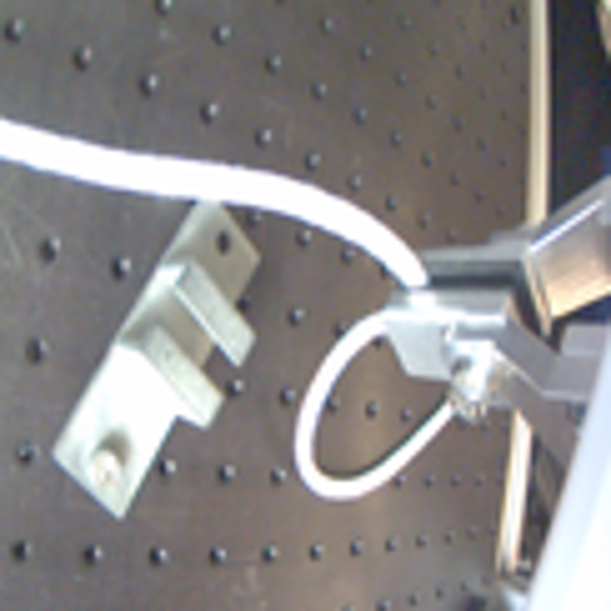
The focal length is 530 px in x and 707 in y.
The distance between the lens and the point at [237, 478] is 8 inches.
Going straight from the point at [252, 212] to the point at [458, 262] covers 4 inches.
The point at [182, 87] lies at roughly 7 inches from the camera.
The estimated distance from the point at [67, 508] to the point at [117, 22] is 5 inches.
